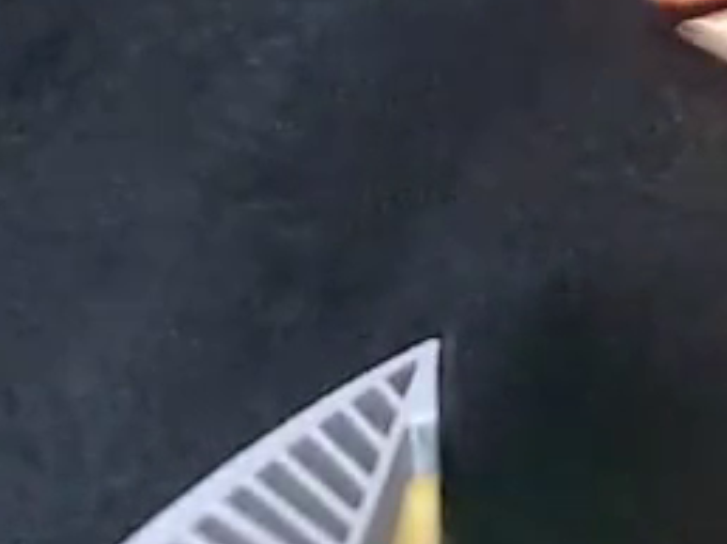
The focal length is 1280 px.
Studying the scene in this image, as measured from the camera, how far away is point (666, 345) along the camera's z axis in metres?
0.140

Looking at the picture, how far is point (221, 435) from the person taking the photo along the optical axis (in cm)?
14.4

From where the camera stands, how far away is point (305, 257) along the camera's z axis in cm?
14.1

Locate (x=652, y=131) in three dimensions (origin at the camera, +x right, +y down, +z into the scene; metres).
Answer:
(0.032, -0.015, 0.138)

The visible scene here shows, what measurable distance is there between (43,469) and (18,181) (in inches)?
1.22

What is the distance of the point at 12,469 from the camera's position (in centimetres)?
14.6

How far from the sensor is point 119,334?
0.470 ft

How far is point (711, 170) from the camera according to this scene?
0.452 feet

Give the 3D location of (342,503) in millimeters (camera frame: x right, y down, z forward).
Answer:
(-2, 19, 108)

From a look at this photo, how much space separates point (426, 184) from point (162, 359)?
34 millimetres

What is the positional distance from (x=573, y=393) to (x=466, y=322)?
14mm

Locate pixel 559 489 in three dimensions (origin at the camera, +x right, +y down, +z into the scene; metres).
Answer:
(0.022, 0.024, 0.142)

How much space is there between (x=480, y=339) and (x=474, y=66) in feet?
0.099

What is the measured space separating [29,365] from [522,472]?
0.055 metres

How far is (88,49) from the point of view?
0.461 ft

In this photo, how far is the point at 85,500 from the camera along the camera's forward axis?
0.145 meters

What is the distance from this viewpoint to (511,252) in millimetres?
140

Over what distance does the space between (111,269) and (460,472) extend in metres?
0.044
